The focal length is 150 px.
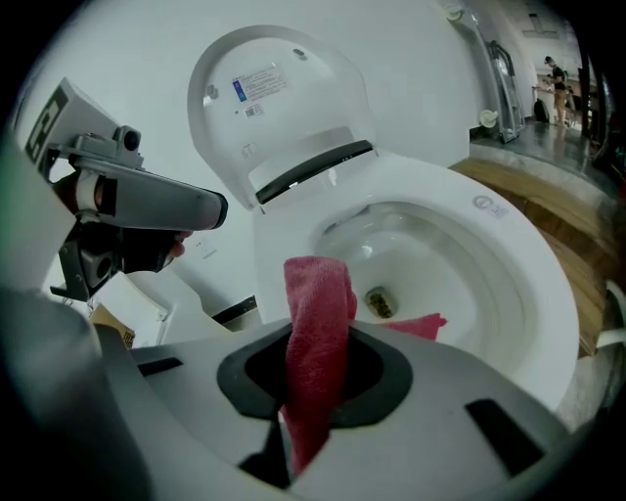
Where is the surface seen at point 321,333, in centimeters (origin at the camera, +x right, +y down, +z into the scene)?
(0.2, 4.3, 6.8)

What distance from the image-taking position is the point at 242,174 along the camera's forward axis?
1.099 ft

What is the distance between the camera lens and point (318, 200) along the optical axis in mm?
295

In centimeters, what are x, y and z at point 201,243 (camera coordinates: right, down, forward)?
(-48.3, -1.5, 53.1)

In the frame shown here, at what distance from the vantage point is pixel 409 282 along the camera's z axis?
32.9cm

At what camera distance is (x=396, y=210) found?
31.2cm

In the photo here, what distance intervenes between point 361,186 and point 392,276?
255 mm

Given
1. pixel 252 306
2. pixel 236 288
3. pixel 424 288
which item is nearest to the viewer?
pixel 424 288

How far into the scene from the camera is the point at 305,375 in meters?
0.065

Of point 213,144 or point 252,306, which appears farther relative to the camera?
point 252,306

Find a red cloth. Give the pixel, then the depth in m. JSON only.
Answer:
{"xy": [318, 333], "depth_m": 0.068}

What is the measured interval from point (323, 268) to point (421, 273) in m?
0.322

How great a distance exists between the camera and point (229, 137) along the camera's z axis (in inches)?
11.64

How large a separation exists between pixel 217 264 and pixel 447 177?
32.09 inches

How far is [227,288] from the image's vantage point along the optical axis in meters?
0.681

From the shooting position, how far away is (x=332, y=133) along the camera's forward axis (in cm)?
34.3

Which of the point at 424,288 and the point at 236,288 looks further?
the point at 236,288

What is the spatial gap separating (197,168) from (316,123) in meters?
0.414
